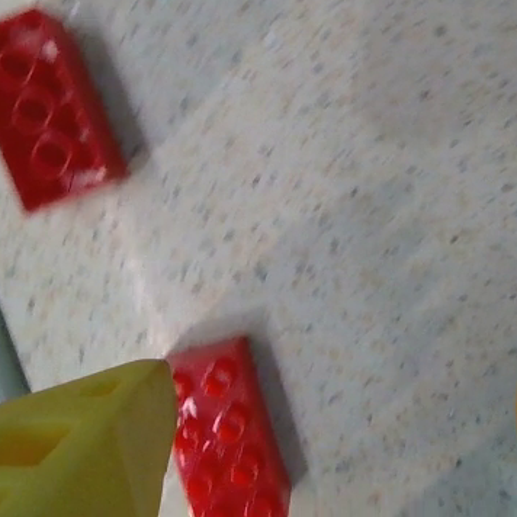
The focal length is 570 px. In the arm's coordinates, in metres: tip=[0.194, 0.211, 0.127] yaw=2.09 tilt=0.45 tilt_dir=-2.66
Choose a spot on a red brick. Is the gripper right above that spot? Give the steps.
Red brick: at (227, 439)
Spot straight below the gripper: (338, 268)
Gap right in the image ≈ -0.038 m
Gap up in the image ≈ -0.055 m
Image right, in the arm's axes = (cos(yaw), sin(yaw)) = (cos(2.09), sin(2.09)) = (-0.496, 0.868)
Image up, in the arm's axes = (-sin(yaw), cos(yaw)) = (-0.868, -0.496)
Move = gap right × image right + gap up × image up = -0.038 × (-0.496, 0.868) + (-0.055) × (-0.868, -0.496) = (0.067, -0.006) m
Target = tip + move = (0.194, 0.211) + (0.067, -0.006) = (0.261, 0.205) m
Length of the move = √(0.067² + (-0.006)²) = 0.067 m
Lined up (within 0.02 m)? 0.067 ≥ 0.02, so no
